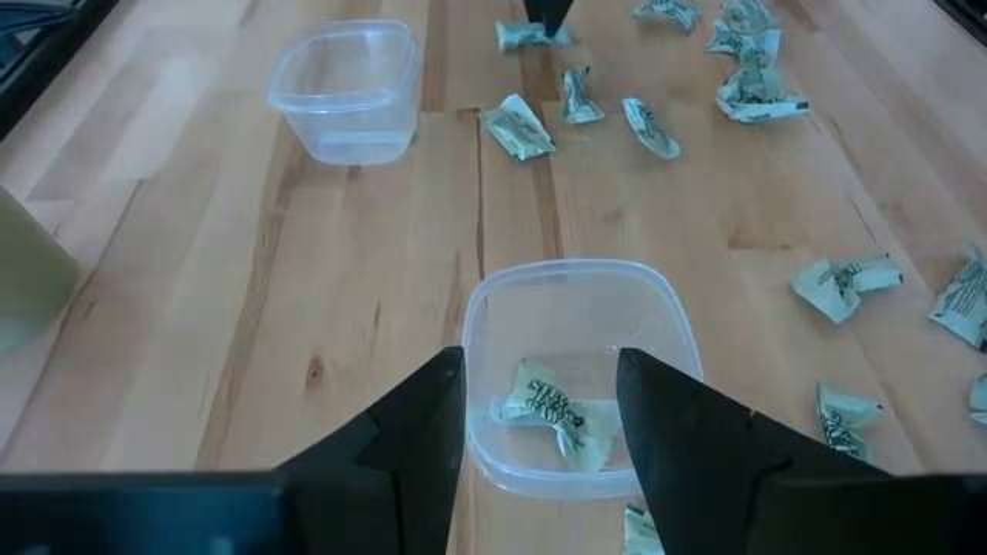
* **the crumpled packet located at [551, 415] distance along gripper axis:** 0.079 m
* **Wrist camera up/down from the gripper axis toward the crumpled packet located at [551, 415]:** down
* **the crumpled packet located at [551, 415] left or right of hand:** right
